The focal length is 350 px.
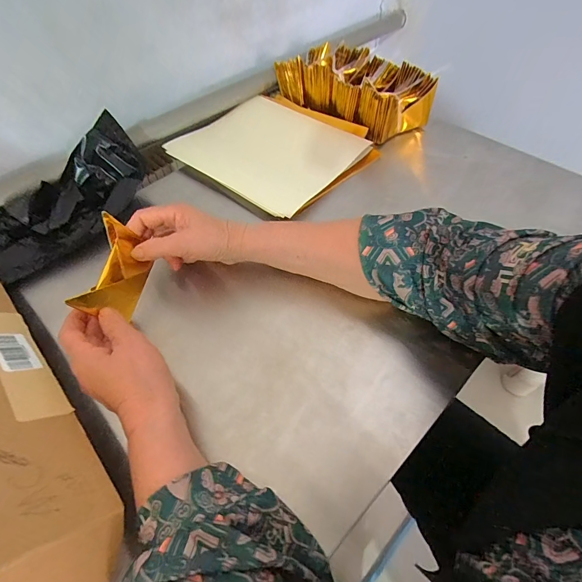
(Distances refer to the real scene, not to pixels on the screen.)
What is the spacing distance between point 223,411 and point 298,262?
17.2 centimetres

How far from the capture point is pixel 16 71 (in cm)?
44.3

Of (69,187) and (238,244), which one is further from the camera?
(69,187)

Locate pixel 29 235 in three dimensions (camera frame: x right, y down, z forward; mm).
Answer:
(-332, -71, 449)

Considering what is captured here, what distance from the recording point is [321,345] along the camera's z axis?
1.218 feet

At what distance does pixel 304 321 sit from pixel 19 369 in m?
0.261

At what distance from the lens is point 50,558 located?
0.205m

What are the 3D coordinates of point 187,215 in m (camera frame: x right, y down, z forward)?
(-0.112, -0.081, 0.381)

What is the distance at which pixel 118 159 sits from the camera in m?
0.493

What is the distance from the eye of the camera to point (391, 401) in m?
0.336

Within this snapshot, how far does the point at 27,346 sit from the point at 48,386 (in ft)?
0.173

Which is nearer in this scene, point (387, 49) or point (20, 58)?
point (20, 58)

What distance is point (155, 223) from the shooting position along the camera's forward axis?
38.7 cm

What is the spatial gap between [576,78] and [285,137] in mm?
479

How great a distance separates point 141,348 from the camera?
11.95 inches

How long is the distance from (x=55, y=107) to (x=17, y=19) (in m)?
0.095

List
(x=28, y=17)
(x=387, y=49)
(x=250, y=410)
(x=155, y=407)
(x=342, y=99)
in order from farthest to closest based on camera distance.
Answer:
1. (x=387, y=49)
2. (x=342, y=99)
3. (x=28, y=17)
4. (x=250, y=410)
5. (x=155, y=407)

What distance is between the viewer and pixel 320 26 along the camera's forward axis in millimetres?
802

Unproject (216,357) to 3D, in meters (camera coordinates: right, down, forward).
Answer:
(-0.079, 0.069, 0.372)

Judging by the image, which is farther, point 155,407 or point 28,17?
point 28,17

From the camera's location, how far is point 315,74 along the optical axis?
571mm

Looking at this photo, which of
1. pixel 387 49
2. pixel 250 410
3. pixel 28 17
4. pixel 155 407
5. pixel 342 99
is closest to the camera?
pixel 155 407

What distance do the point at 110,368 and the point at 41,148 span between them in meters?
0.386
